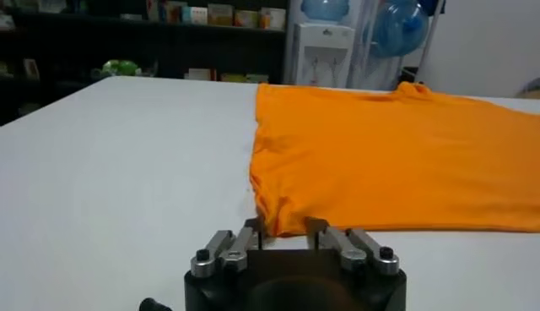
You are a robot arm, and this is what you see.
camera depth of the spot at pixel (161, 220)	22.5 cm
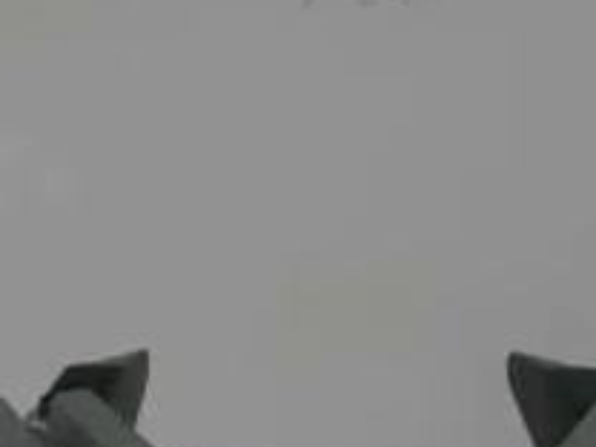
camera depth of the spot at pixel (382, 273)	34.7 cm
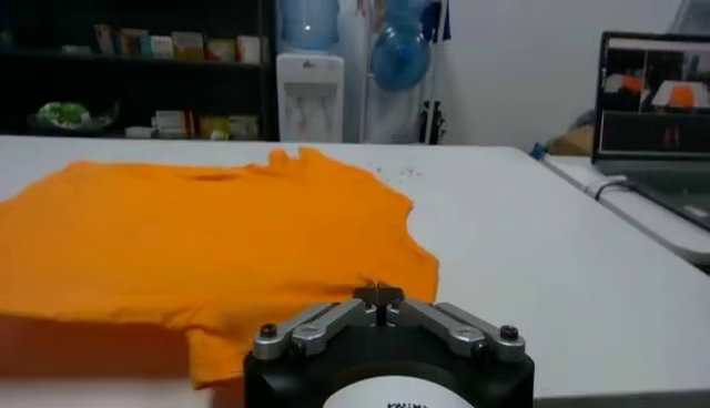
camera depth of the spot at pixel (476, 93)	207.0 cm
